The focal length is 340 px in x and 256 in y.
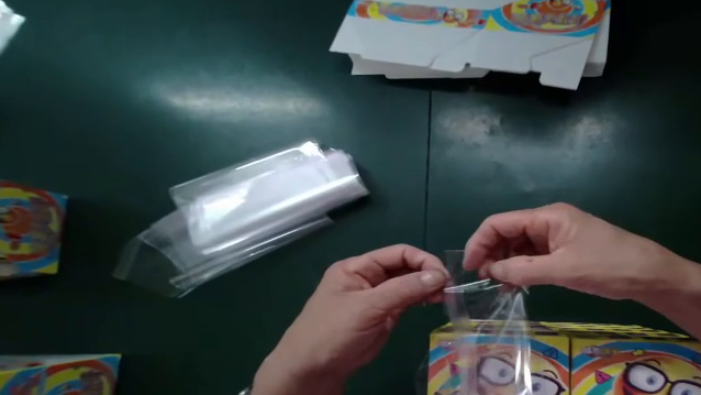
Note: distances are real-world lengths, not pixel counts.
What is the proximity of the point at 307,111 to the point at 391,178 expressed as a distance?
0.630 feet

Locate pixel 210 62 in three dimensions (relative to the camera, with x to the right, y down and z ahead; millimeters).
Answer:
(-188, -252, 678)

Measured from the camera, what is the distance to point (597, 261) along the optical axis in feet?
0.468

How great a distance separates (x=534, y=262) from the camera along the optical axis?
0.163 metres

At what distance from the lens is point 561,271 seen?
0.494 feet

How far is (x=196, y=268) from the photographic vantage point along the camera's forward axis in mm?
520

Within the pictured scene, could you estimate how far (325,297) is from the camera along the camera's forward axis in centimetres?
20.3

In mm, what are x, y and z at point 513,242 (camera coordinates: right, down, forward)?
(106, 36, 213)

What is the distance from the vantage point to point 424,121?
0.503 metres

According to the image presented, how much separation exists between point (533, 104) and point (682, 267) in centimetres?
40.1

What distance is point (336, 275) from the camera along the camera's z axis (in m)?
0.214

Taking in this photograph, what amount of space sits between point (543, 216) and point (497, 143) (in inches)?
11.91

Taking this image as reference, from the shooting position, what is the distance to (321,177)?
493 millimetres

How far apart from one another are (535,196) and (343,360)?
345 millimetres

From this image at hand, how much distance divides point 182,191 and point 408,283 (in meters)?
0.449

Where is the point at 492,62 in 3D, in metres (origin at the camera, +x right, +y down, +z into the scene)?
(0.183, -0.233, 0.472)

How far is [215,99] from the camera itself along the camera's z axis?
25.86 inches

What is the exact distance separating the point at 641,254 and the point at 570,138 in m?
0.336
